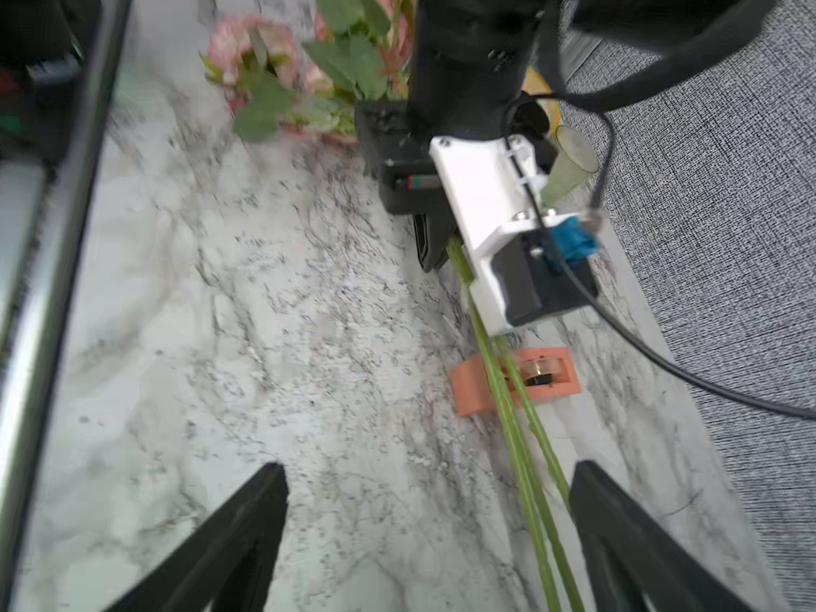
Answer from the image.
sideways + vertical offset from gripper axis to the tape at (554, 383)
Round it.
12 centimeters to the right and 15 centimeters down
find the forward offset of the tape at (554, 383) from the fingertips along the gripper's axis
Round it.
about 21 centimeters
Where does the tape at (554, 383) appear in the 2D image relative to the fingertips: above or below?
above
